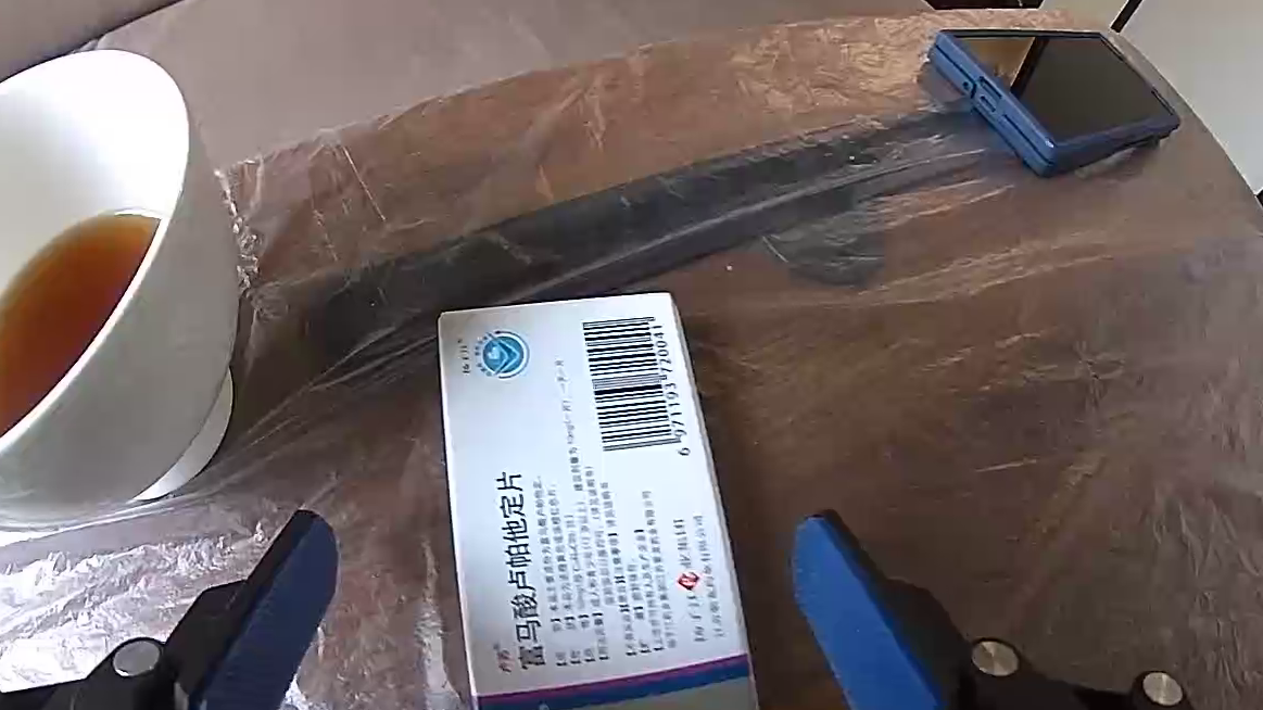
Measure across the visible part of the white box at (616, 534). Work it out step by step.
Actual size: about 4.9 cm
Opposite edges: (456, 557), (722, 519)
Size in the image = sqrt((722 - 456)^2 + (557 - 519)^2) = 269 px
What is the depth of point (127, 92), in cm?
9.2
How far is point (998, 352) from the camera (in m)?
0.158
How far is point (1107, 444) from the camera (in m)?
0.147
